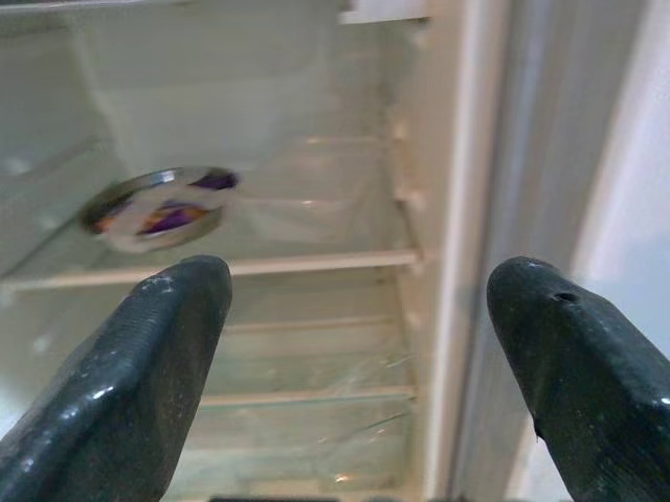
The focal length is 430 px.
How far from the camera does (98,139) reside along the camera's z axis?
546 mm

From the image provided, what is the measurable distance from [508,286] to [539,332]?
17mm

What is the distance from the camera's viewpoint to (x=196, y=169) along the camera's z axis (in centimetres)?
53.2

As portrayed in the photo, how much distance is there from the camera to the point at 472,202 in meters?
0.227

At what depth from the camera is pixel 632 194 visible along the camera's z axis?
5.69 inches

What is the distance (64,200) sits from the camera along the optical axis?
47.8 centimetres

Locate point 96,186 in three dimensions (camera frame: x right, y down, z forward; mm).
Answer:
(-301, -78, 530)

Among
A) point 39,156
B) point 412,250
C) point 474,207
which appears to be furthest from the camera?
point 39,156

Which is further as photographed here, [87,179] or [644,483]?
[87,179]

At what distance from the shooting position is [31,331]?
0.432 m

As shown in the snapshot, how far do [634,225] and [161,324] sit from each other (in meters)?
0.159

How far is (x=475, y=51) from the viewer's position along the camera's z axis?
0.605 feet

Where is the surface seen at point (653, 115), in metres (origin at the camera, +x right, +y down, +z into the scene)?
(0.097, -0.041, 0.130)

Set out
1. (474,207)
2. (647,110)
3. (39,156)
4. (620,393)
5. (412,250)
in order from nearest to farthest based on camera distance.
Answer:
(620,393) < (647,110) < (474,207) < (412,250) < (39,156)

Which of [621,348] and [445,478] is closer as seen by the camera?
[621,348]

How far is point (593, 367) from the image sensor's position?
0.065 metres

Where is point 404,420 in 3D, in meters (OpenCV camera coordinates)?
(0.074, 0.191, 0.473)

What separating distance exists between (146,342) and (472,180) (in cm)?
19.1

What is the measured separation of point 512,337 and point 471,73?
14.4 centimetres

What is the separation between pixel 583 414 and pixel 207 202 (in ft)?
1.393

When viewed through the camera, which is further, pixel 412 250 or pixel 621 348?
pixel 412 250

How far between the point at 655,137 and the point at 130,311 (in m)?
0.155

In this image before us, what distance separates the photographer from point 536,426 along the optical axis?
0.271 feet
